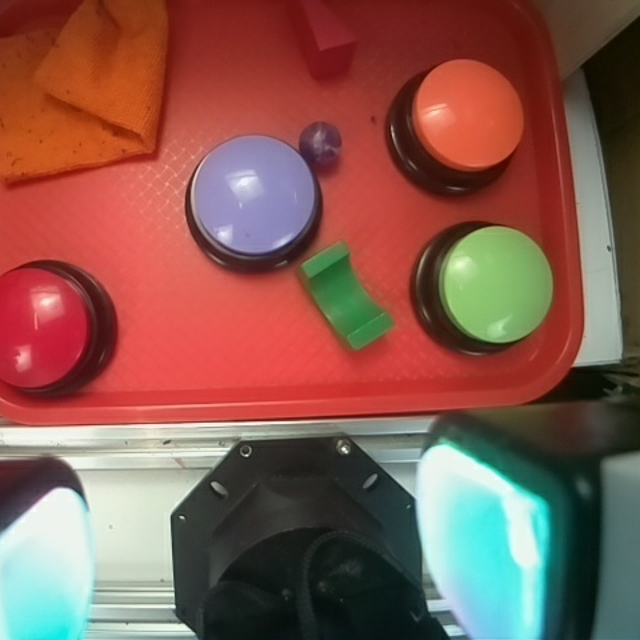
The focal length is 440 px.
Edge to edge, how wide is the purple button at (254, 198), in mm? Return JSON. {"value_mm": 78}
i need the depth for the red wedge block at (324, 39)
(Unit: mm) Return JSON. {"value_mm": 269}
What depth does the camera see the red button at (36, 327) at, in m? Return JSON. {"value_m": 0.249}
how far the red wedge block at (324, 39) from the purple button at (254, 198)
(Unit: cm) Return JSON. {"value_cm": 11.5}
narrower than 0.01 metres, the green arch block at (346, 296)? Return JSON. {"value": false}
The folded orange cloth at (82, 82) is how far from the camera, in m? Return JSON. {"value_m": 0.275}
